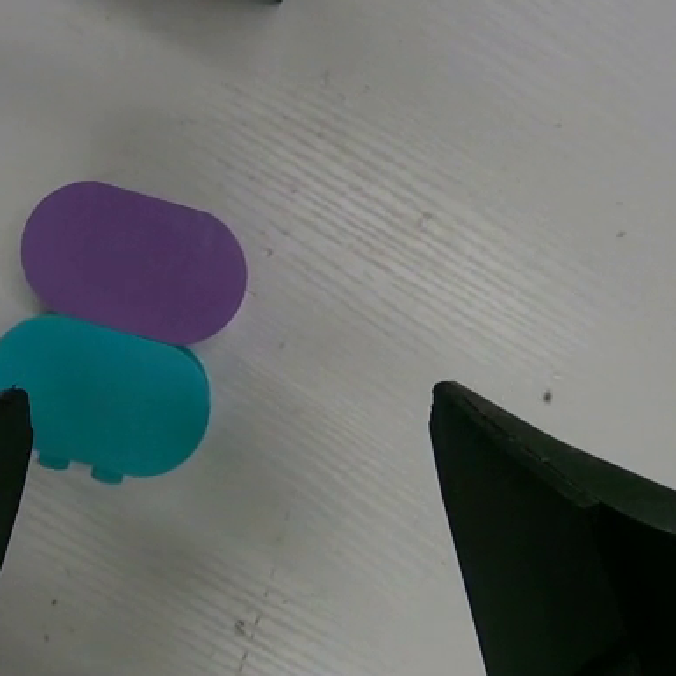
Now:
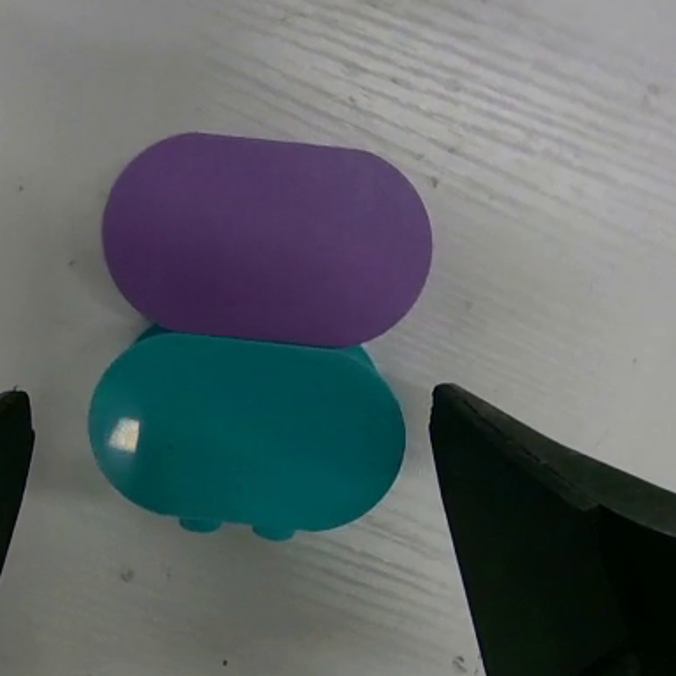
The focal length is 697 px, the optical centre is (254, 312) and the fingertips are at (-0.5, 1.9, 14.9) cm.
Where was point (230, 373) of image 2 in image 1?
[92, 350]
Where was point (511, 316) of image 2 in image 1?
[313, 359]
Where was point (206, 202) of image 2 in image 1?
[96, 229]
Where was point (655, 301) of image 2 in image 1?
[415, 364]
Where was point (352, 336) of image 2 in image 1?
[182, 337]
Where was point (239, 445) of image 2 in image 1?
[92, 403]
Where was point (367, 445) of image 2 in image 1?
[183, 417]
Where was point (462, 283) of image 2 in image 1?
[281, 329]
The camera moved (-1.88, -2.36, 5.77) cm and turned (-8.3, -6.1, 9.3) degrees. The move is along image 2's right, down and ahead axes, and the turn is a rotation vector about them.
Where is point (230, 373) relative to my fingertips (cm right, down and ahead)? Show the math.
Match in image 1: (92, 350)
Lens distortion: small
Corrected for the turn = (92, 350) rotated by (8.3, 6.1, -9.3) degrees = (168, 269)
Disparity in y = 269 - 373 = -104 px
Pixels from centre = 269 - 312 = -43 px
Depth = (focal length * move down - pixels from centre * move ahead) / disparity = (697 * (-2.36) - (-43) * 5.77) / (-104) = (-1644.92 - (-248.11)) / (-104) = -1396.81 / (-104) = 13.4 cm
Right of the camera = (x - centre x) * depth / focal length = (230 - 254) * 13.4 / 697 = -0.5 cm
Down from the camera = (y - centre y) * depth / focal length = (373 - 312) * 13.4 / 697 = 1.2 cm
From the fingertips = (right, down, depth) - fingertips = (-0.5, 1.2, 13.4) - (-0.5, 1.9, 14.9) = (0.0, -0.7, -1.5) cm
If I closed now, would that point be between the fingertips? maybe
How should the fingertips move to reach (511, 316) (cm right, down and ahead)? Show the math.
Match in image 1: (313, 359)
Lens distortion: small
Corrected for the turn = (313, 359) rotated by (8.3, 6.1, -9.3) degrees = (387, 242)
Disparity in x = 387 - 511 = -124 px
Pixels from centre = 387 - 254 = 133 px
Depth = (focal length * move right - pixels from centre * move ahead) / disparity = (697 * (-1.88) - 133 * 5.77) / (-124) = (-1310.36 - 767.41) / (-124) = -2077.77 / (-124) = 16.8 cm
Right of the camera = (x - centre x) * depth / focal length = (511 - 254) * 16.8 / 697 = 6.2 cm
Down from the camera = (y - centre y) * depth / focal length = (316 - 312) * 16.8 / 697 = 0.1 cm
From the fingertips = (right, down, depth) - fingertips = (6.2, 0.1, 16.8) - (-0.5, 1.9, 14.9) = (6.7, -1.8, 1.9) cm
If I closed now, would that point be between the fingertips? no
